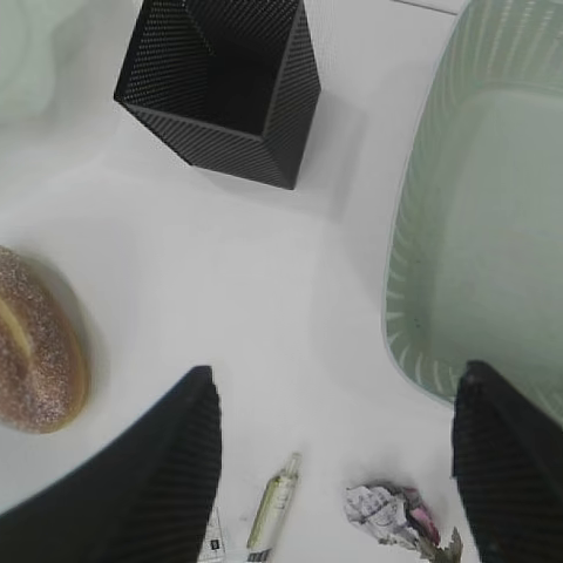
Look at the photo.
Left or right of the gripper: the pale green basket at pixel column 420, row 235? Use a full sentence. From the hand's current position, the pale green basket at pixel column 420, row 235 is to the right.
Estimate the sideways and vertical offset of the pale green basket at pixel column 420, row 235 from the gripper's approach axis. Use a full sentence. The in-plane displacement from the gripper axis to the pale green basket at pixel column 420, row 235 amounts to 5.7 centimetres right and 5.8 centimetres down.
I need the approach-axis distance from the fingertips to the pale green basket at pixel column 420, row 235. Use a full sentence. Only counting the approach direction, the pale green basket at pixel column 420, row 235 is forward of the fingertip plane by 22.4 centimetres.
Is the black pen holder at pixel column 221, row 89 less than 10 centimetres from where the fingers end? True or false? false
